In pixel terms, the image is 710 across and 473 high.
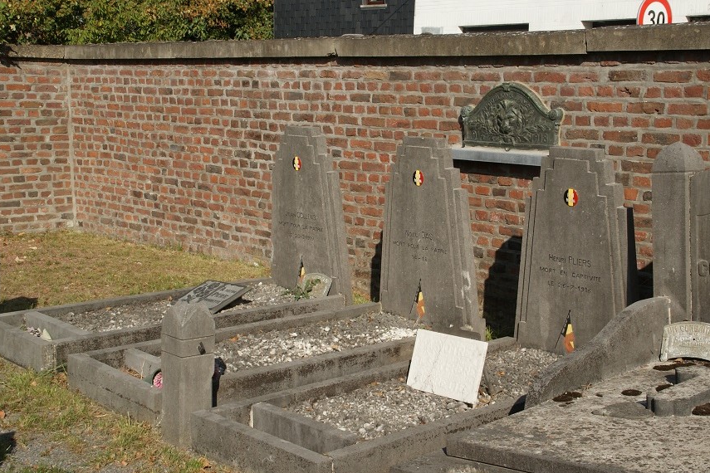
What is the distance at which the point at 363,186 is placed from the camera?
10344mm

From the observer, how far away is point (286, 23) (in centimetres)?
2044

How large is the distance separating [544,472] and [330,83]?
666 cm

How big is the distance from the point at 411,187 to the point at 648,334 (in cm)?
269

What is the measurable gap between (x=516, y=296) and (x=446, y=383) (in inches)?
82.1

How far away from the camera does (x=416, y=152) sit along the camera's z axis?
845cm

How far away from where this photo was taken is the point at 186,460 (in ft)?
19.7

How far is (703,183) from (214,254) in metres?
7.29

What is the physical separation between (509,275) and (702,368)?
3096 millimetres

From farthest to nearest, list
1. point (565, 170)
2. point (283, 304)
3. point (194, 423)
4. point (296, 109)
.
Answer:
1. point (296, 109)
2. point (283, 304)
3. point (565, 170)
4. point (194, 423)

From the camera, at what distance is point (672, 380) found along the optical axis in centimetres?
604

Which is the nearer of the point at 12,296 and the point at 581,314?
the point at 581,314

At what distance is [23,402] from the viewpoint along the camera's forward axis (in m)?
7.10

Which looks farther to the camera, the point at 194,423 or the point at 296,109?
the point at 296,109

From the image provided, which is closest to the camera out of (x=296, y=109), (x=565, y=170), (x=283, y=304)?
(x=565, y=170)

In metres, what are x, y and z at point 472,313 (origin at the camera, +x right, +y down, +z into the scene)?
(0.97, 0.63, 8.16)

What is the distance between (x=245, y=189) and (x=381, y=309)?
3515mm

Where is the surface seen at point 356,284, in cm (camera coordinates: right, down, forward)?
(2, 51, 1059)

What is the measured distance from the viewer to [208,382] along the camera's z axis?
6255 mm

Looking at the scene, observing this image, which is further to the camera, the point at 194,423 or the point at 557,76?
the point at 557,76

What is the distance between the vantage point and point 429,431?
18.6 feet

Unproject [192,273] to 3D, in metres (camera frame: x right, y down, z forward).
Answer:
(-1.90, 0.43, 11.63)

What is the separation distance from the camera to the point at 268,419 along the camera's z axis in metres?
6.13
